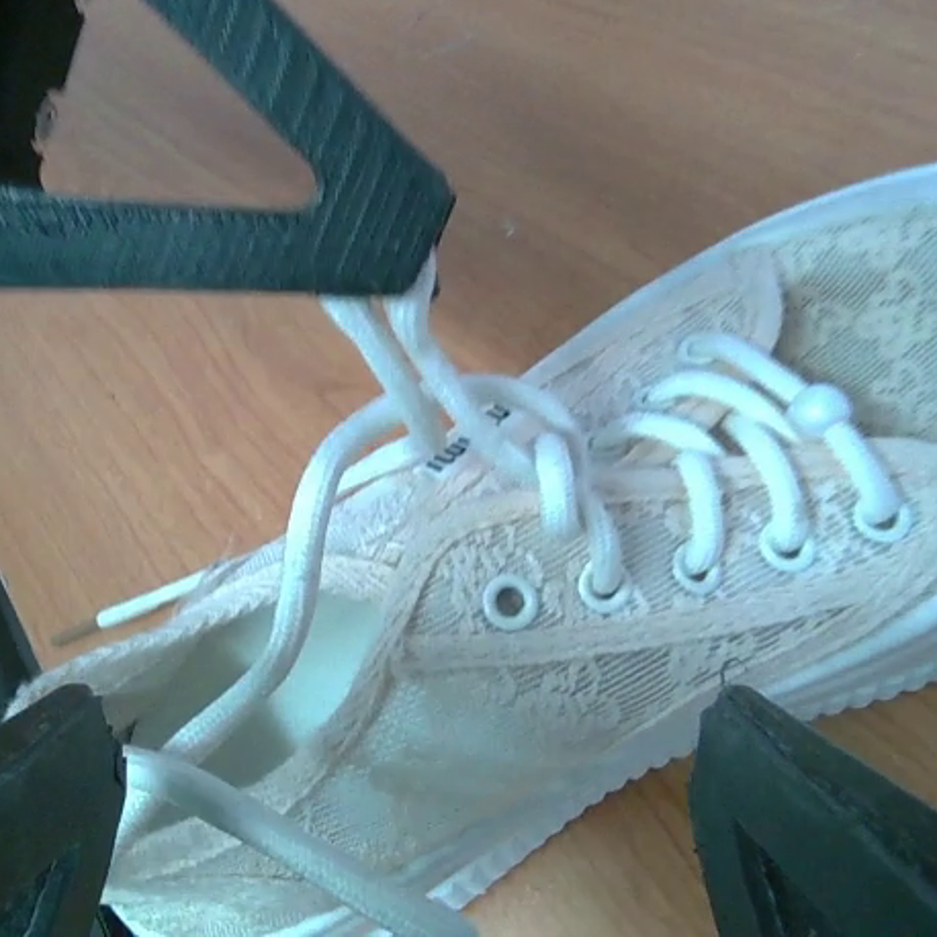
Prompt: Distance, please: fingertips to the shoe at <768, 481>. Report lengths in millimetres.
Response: Around 78 mm, I'd say.

